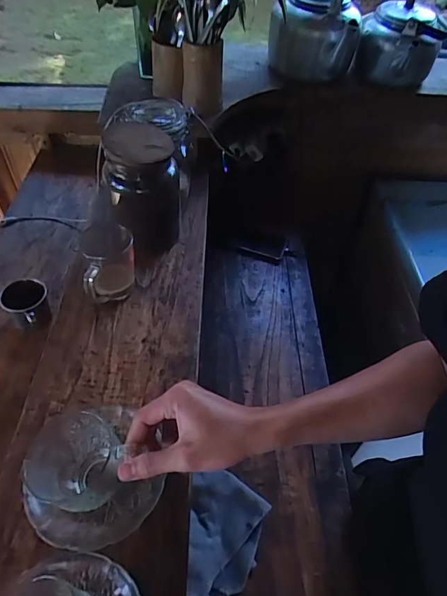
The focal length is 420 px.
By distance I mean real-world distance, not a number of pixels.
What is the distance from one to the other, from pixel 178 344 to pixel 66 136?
0.778 m

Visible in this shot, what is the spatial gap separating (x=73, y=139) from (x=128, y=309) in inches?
27.77

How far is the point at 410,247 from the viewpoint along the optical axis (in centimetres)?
97.4

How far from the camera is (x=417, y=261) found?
3.144 feet

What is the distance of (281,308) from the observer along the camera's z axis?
790 millimetres

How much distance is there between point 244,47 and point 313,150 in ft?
0.935

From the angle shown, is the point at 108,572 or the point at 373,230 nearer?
the point at 108,572

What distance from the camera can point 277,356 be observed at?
2.366 feet

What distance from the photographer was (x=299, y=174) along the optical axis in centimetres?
103.4

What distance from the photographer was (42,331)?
747 mm

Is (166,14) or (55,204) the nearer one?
(166,14)

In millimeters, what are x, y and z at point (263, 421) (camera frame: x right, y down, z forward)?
(38, 117, 399)

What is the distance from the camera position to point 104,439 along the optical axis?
449 mm

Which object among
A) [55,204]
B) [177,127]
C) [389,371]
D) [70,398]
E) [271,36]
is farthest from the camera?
[55,204]

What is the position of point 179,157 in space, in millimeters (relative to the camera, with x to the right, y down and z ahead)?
(-76, -247, 728)

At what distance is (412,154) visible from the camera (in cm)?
108.4

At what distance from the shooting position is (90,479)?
17.61 inches

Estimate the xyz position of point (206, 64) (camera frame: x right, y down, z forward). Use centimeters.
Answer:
(-2.9, -40.7, 70.8)

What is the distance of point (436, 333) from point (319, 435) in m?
0.153

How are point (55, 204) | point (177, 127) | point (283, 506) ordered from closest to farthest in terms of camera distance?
point (283, 506) < point (177, 127) < point (55, 204)

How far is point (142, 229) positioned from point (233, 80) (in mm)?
445

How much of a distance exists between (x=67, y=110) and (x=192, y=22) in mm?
480

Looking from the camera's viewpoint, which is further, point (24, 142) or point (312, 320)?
point (24, 142)
